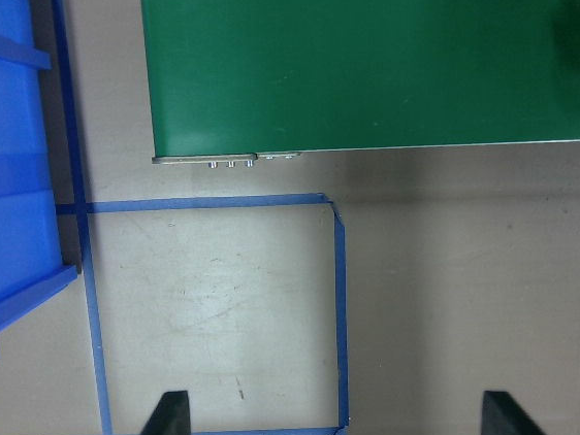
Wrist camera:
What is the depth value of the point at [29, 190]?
About 16.0 in.
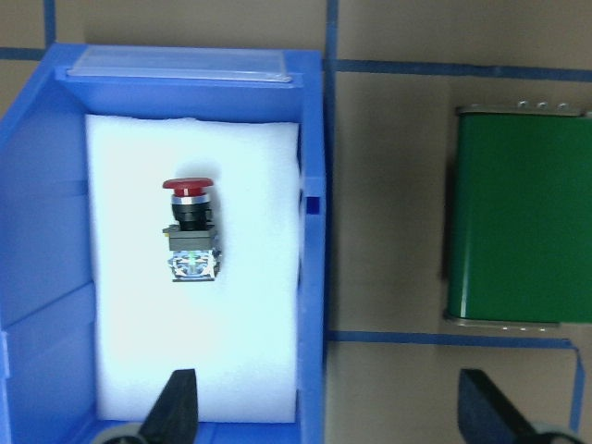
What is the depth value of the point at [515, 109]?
About 11.8 in.
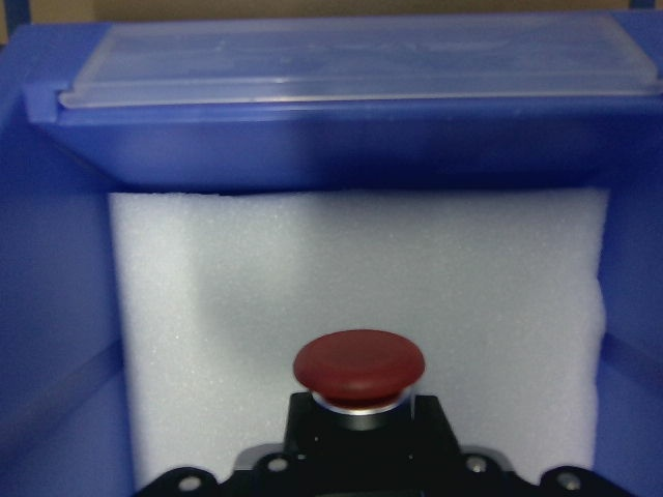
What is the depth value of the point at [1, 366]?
About 4.6 in.
